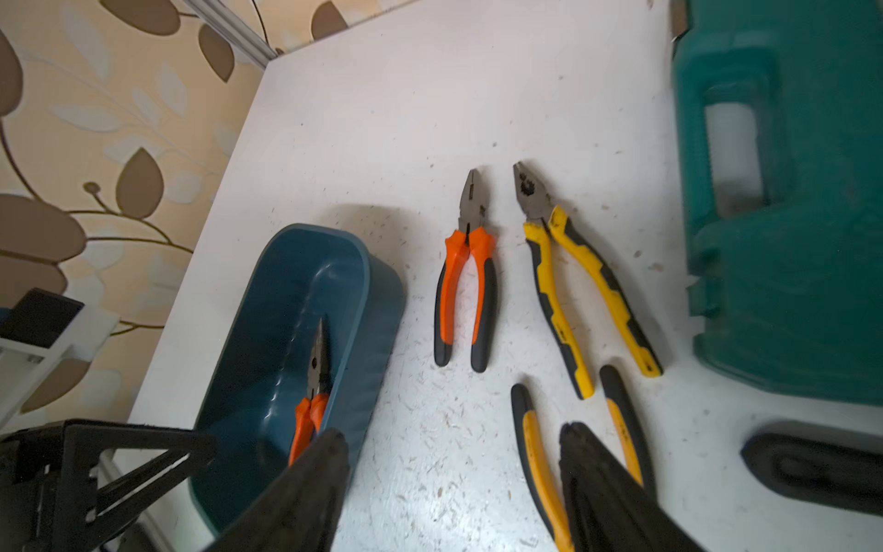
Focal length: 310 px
the orange combination pliers at (470, 238) depth ... 25.7 cm.
Image-frame vertical shift to point the fingers at the green tool case at (786, 294) ... Up.
range to the yellow-handled pliers at (547, 217) ... 23.5 cm.
the green tool case at (786, 294) along-axis offset from fingertips ... 5.4 cm.
pre-approach fingertip alignment for the yellow-handled pliers at (547, 217) ... Right by 7.0 cm, then up by 1.7 cm.
